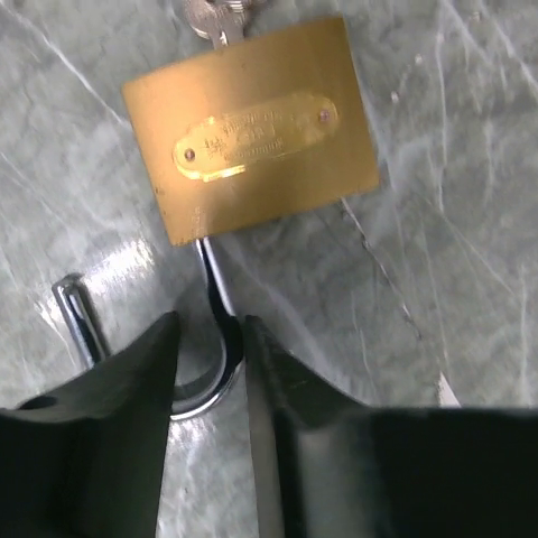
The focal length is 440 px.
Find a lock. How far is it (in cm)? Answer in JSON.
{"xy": [251, 128], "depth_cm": 12.8}
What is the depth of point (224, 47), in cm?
12.2
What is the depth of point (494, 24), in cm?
13.4
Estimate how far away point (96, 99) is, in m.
0.138
